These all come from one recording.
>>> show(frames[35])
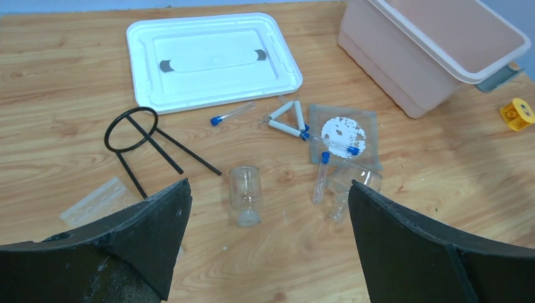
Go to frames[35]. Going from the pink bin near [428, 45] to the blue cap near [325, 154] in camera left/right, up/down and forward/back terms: 155 millimeters to the left, 168 millimeters down and 22 millimeters forward.
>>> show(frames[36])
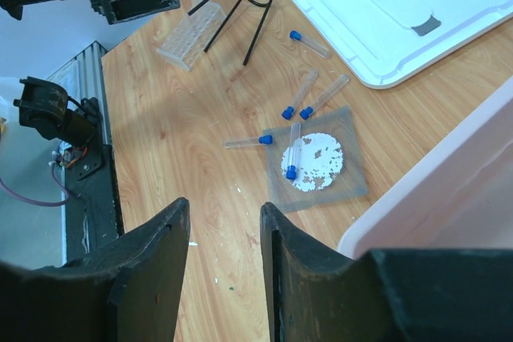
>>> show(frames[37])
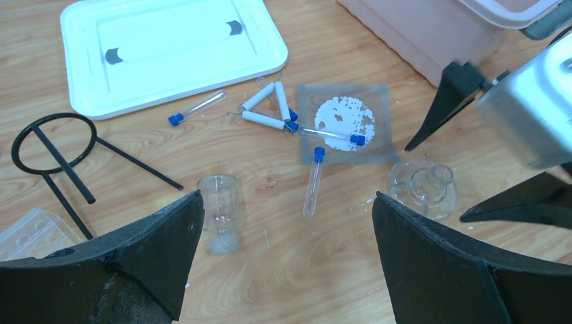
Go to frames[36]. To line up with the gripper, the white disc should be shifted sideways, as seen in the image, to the left.
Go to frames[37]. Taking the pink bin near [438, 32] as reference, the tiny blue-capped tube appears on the left side in the photo.
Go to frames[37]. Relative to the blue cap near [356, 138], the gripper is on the left.
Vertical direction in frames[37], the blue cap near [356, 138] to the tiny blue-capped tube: down.
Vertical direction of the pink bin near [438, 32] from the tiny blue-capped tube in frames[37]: up
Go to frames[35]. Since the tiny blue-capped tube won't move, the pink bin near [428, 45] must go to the left in the image to meet it.
